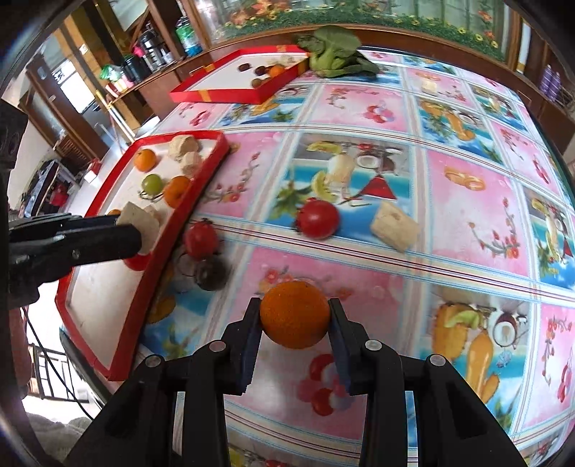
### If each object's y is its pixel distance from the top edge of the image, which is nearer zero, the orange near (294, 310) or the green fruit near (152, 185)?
The green fruit.

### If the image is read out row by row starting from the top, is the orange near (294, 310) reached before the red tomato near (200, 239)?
No.

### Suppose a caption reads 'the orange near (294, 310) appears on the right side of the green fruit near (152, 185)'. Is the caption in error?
No.

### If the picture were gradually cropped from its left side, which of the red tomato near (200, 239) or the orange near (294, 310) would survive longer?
The orange.

